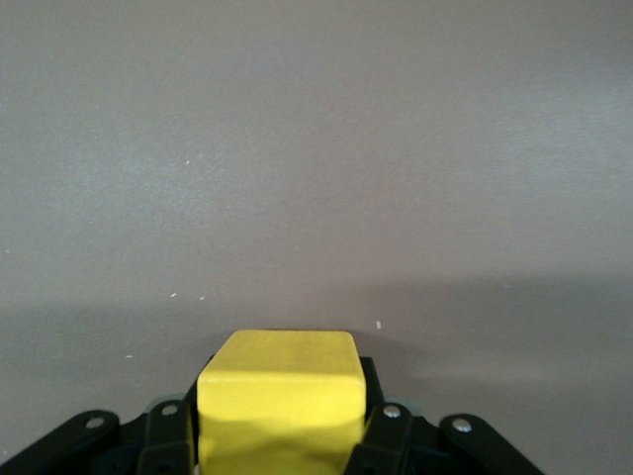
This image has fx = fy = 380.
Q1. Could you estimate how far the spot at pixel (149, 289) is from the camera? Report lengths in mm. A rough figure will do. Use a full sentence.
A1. From the lens, the spot at pixel (149, 289) is about 169 millimeters away.

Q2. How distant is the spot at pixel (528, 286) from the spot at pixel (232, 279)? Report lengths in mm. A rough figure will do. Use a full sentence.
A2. As the crow flies, the spot at pixel (232, 279) to the spot at pixel (528, 286) is 123 millimeters.

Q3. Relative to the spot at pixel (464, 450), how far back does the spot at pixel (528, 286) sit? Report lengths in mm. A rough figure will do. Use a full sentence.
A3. Compared with the spot at pixel (464, 450), the spot at pixel (528, 286) is farther from the lens by 58 millimeters.

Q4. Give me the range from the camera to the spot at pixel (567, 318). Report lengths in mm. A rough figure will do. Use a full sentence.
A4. The camera is separated from the spot at pixel (567, 318) by 154 millimeters.

